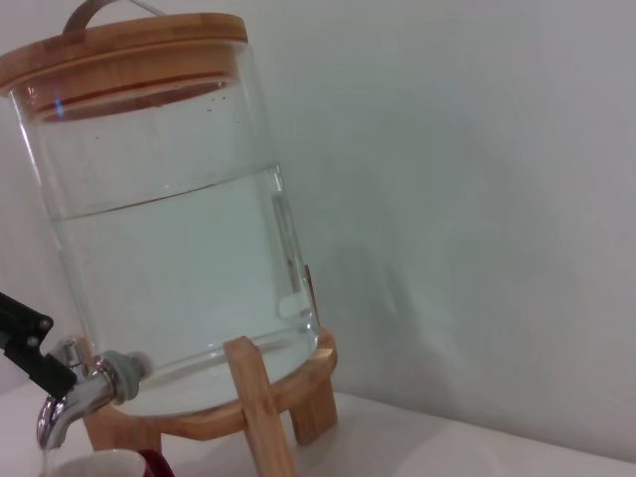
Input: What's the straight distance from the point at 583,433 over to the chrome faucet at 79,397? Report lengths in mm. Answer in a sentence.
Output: As the crow flies, the point at 583,433 to the chrome faucet at 79,397 is 327 mm.
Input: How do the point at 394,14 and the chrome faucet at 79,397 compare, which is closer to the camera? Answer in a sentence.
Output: The nearer to the camera, of the point at 394,14 and the chrome faucet at 79,397, is the chrome faucet at 79,397.
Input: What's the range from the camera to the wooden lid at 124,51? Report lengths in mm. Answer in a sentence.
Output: The distance from the camera to the wooden lid at 124,51 is 312 mm.
